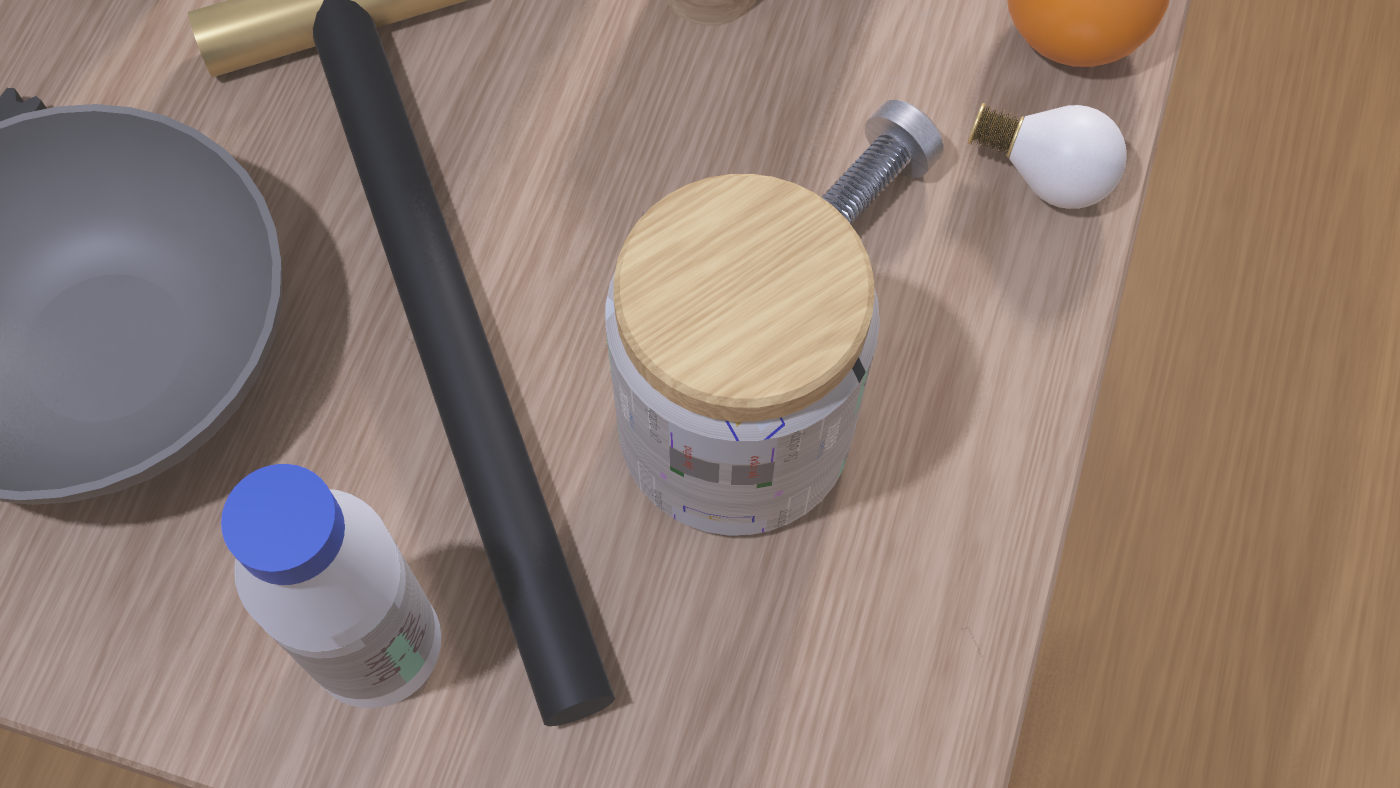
So which is further, the jar at (740, 351) or the bowl at (123, 297)?
a: the jar
b: the bowl
b
So which is further, the bulb at (1059, 151) or the bottle at (330, 586)?
a: the bottle
b: the bulb
b
So which is further, point (1321, 89) or point (802, 685)?
a: point (802, 685)
b: point (1321, 89)
b
So which is further, point (415, 621) or point (387, 370)?
a: point (387, 370)
b: point (415, 621)
a
